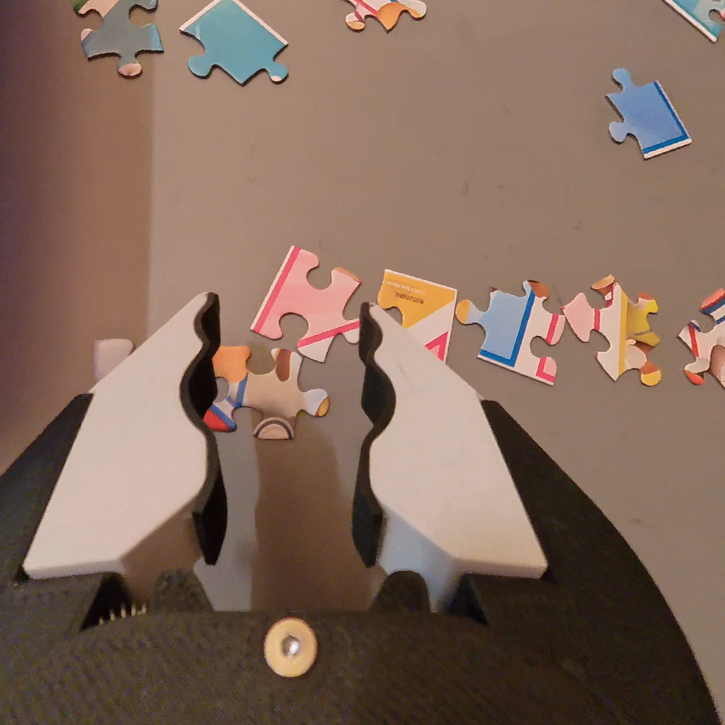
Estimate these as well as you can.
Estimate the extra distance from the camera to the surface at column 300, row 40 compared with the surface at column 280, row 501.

Around 3.6 cm.

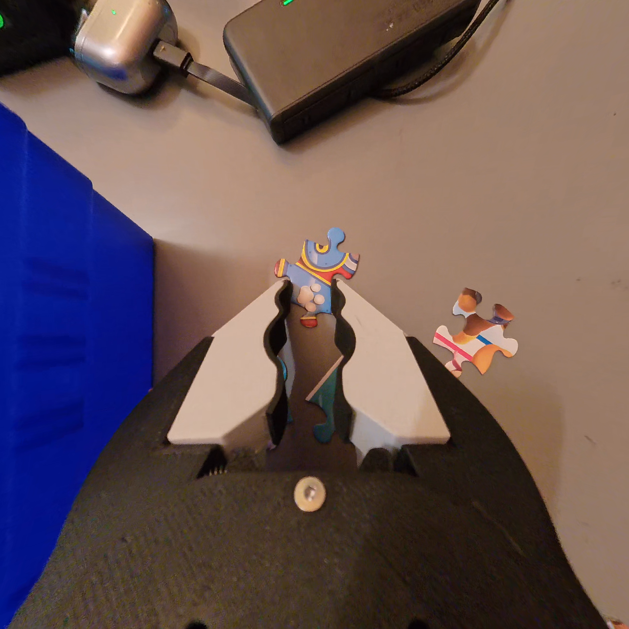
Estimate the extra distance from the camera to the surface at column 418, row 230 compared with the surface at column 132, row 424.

Around 9.0 cm.

